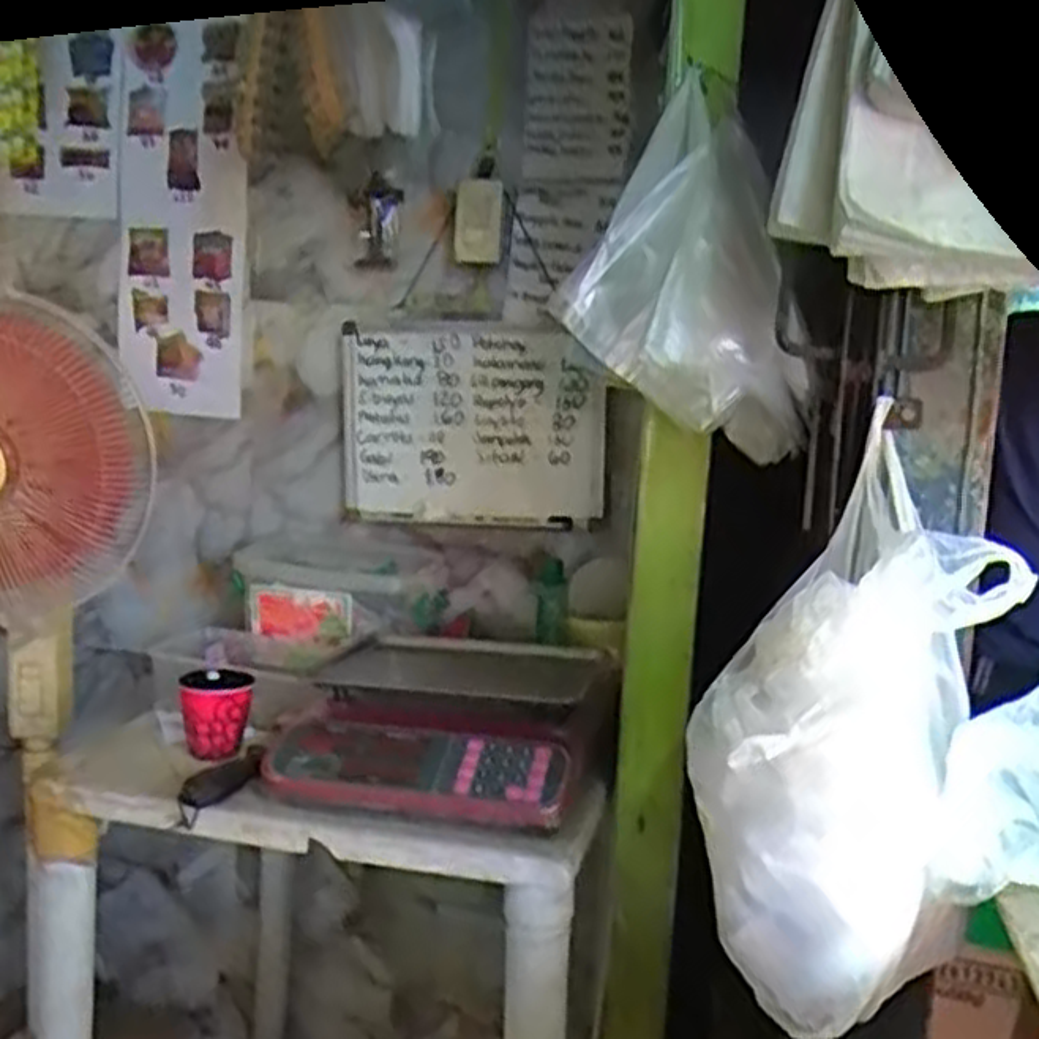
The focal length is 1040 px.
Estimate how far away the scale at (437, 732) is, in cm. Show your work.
Edge pixels: (275, 732), (595, 763)
Physical span: about 37.5 cm
Span in the image = sqrt((595 - 275)^2 + (763 - 732)^2) = 321 px
Distance = focal length * physical span / span in the image = 1040 * 37.5 / 321 = 121.5 cm
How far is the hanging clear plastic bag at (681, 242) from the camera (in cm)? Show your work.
Edge pixels: (738, 114), (595, 360)
Physical span: about 27.2 cm
Span in the image = sqrt((738 - 595)^2 + (360 - 114)^2) = 285 px
Distance = focal length * physical span / span in the image = 1040 * 27.2 / 285 = 99.3 cm
